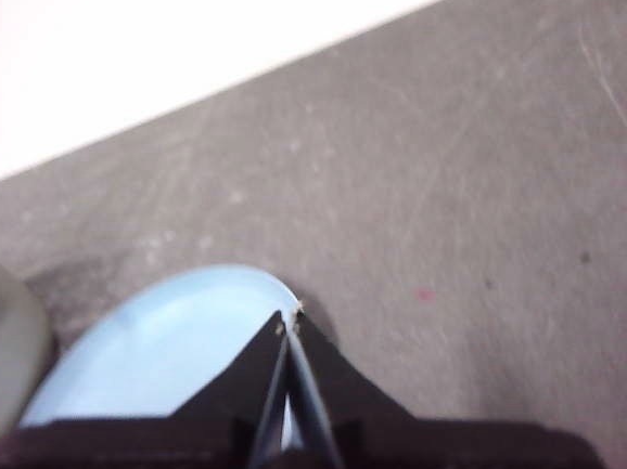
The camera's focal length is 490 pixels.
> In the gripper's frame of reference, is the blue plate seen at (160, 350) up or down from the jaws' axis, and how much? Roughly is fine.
down by 137 millimetres
